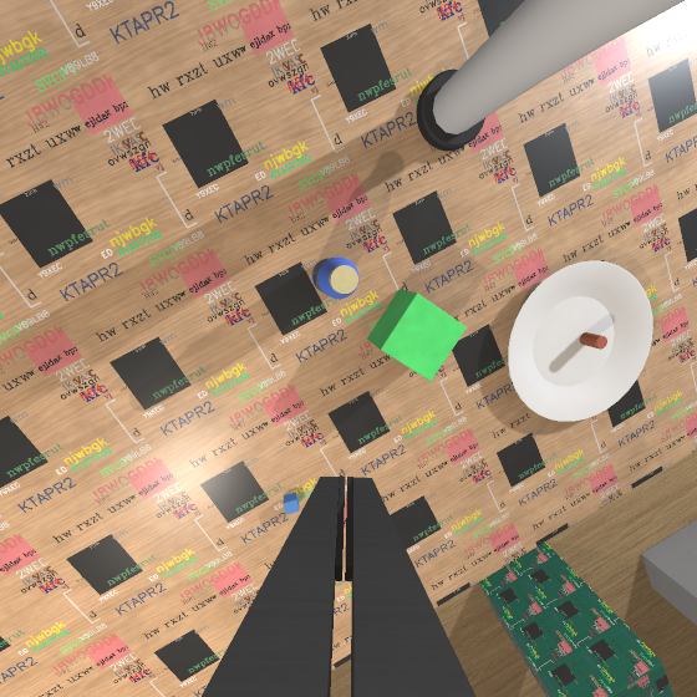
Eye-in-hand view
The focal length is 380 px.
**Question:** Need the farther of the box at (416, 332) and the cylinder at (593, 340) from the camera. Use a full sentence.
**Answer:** Looking at the box at (416, 332) and the cylinder at (593, 340), the one further back is the cylinder.

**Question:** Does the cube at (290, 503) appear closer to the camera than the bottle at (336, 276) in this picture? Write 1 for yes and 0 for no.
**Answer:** 0

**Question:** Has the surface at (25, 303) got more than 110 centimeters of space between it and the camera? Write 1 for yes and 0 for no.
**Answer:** 0

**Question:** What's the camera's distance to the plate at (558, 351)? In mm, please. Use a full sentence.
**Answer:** The plate at (558, 351) sits 606 millimeters from the camera.

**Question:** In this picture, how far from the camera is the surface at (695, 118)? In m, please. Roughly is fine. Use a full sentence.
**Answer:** The z-distance from the camera to the surface at (695, 118) is 0.57 meters.

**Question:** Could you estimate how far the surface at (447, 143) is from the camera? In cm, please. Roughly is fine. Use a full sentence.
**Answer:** The surface at (447, 143) lies at roughly 49 centimeters from the camera.

